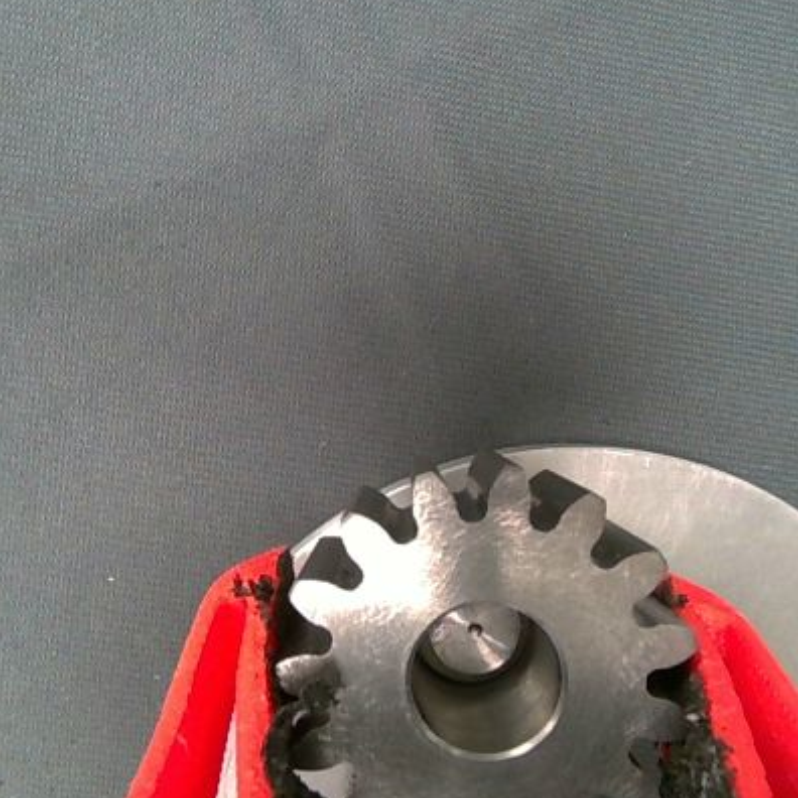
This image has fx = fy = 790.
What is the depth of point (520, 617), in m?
0.088
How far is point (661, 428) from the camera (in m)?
0.133
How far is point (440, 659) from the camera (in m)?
0.089
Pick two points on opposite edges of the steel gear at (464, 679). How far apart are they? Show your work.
Physical size ~ 3.6 cm
Endpoints: (320, 726), (669, 614)
Size in pixels = sqrt((669 - 320)**2 + (726 - 614)**2) = 367 px
